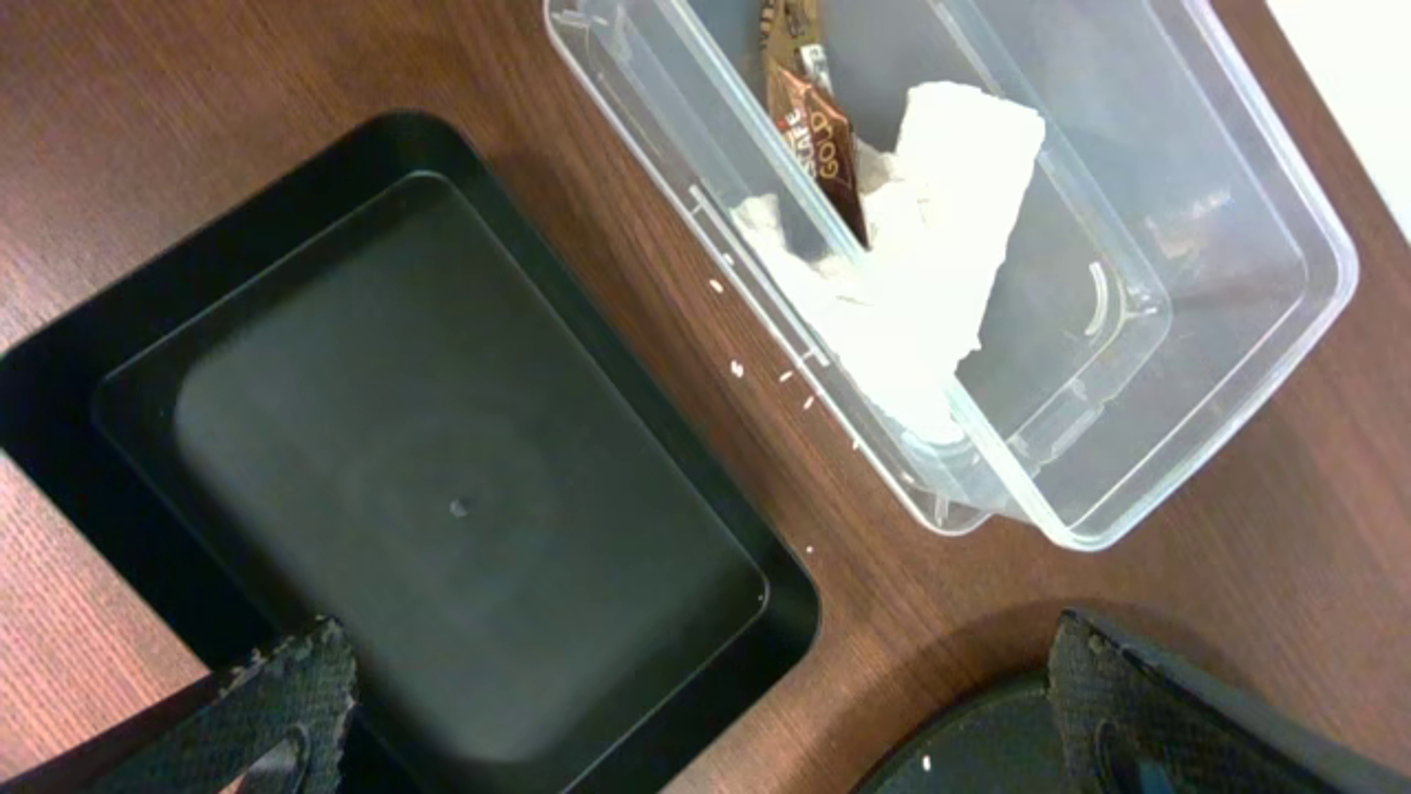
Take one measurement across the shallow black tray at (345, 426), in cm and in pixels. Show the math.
Real size ≈ 19.5 cm
Edges: (213, 665), (620, 342)
Apparent size = √((620 − 213)² + (665 − 342)²) = 520 px
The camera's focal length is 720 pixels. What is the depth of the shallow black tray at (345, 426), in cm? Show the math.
Depth = focal length × real size / apparent size = 720 × 19.5 / 520 = 27.0 cm
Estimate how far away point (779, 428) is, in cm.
34.2
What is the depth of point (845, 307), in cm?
32.0
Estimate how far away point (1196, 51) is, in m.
0.293
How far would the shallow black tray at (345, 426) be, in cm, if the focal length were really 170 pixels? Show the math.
Depth = focal length × real size / apparent size = 170 × 19.5 / 520 = 6.4 cm
